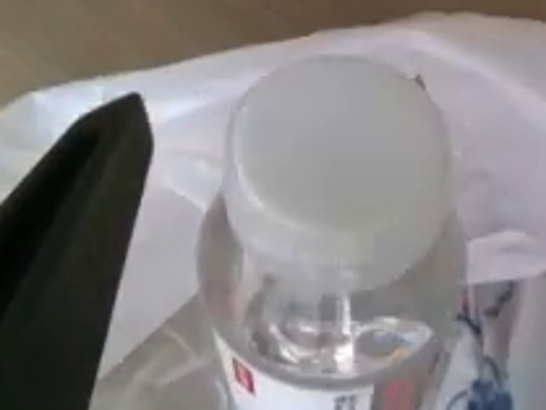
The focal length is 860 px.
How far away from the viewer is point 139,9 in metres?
0.439

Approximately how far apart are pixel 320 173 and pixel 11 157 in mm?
165

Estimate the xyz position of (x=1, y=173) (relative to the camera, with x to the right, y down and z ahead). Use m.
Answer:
(-0.082, -0.010, 0.281)

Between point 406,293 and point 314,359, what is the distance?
0.082 ft

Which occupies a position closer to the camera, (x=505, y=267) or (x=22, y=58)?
(x=505, y=267)

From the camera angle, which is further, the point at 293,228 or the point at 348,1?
the point at 348,1

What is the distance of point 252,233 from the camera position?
0.143 meters

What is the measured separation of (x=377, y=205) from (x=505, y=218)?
0.175 meters

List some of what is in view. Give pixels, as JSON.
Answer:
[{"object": "bottle", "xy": [338, 296]}]

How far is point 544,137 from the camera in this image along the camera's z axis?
0.274m

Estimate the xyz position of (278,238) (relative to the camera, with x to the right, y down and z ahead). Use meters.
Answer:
(0.001, 0.005, 0.140)

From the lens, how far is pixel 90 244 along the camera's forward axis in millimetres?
101

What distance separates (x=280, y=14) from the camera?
17.17 inches

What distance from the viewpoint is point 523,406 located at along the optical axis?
309 millimetres

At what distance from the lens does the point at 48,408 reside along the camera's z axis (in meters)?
0.091

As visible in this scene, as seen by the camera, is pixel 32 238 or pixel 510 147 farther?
pixel 510 147

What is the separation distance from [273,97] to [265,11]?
0.991ft

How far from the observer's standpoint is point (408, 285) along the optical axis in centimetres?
15.7
